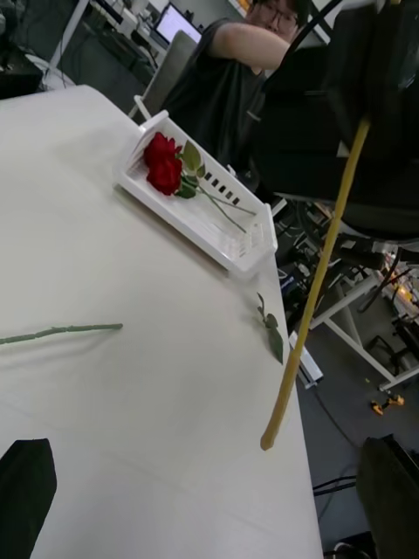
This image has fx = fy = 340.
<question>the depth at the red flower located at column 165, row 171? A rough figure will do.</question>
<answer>Maybe 74cm.</answer>
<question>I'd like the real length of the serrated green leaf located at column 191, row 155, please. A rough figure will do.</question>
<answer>I'd say 6cm.</answer>
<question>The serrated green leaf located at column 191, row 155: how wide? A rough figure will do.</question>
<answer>Looks like 4cm.</answer>
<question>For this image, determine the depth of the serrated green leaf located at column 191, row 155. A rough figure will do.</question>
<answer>Its depth is about 85cm.</answer>
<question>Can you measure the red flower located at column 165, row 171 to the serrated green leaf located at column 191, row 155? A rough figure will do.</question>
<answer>My estimate is 14cm.</answer>
